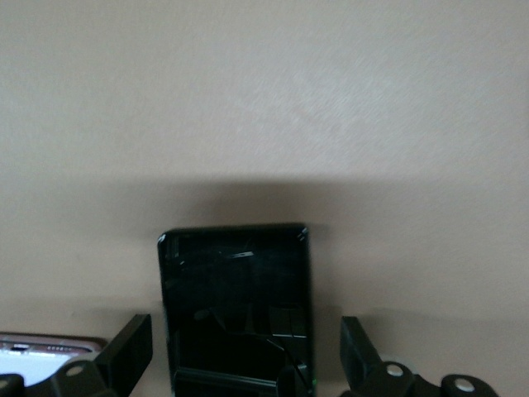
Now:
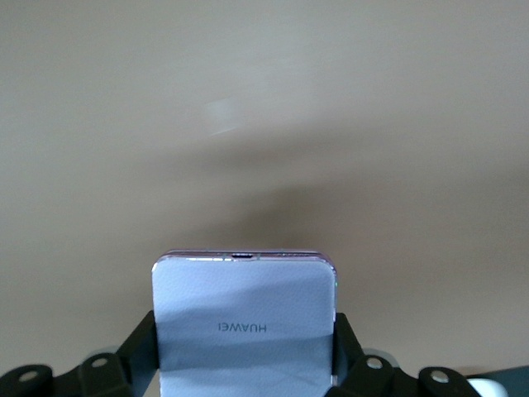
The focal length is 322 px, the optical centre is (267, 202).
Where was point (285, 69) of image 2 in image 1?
out of view
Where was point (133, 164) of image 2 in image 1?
[342, 163]
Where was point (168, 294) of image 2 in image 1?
moved
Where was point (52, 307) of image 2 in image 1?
out of view
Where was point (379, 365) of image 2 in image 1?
on the gripper
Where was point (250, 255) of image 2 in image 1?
moved
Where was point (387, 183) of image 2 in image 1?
out of view
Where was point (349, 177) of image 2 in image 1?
out of view
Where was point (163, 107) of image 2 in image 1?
[457, 55]
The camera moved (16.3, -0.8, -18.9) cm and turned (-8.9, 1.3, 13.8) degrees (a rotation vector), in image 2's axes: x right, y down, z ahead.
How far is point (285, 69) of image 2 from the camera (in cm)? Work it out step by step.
Same point in image 1: out of view, so can't triangulate
Estimated depth ≈ 30.6 cm
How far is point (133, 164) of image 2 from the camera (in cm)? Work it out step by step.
Same point in image 1: (342, 163)
Lens distortion: small
Corrected for the turn = (342, 163) rotated by (8.9, -1.3, -13.8) degrees = (319, 95)
Disparity in x = 319 - 133 = 186 px
Pixels from centre = 319 - 267 = 52 px
Depth = (focal length × move right - pixels from centre × move ahead) / disparity = (322 × 16.3 - 52 × (-18.9)) / 186 = (5248.6 - (-982.8)) / 186 = 6231.4 / 186 = 33.5 cm
